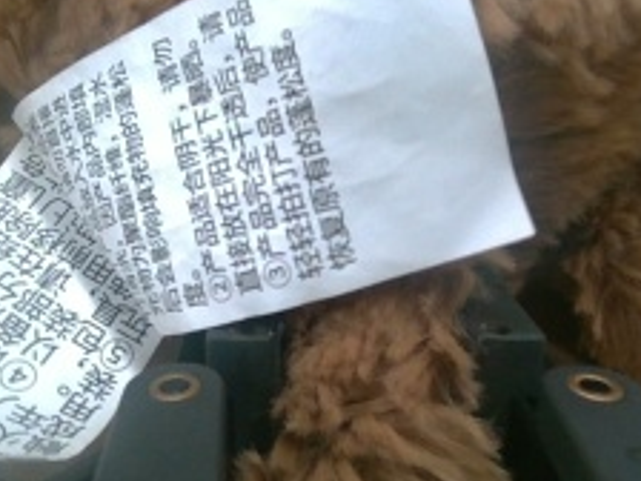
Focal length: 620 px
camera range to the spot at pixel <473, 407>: 79 mm
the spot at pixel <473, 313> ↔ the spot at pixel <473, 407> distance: 12 mm
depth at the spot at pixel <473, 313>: 83 mm
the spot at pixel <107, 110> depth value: 85 mm
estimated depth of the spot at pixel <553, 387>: 73 mm
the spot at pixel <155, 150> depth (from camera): 84 mm
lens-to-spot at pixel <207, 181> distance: 83 mm
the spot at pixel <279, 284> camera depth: 82 mm
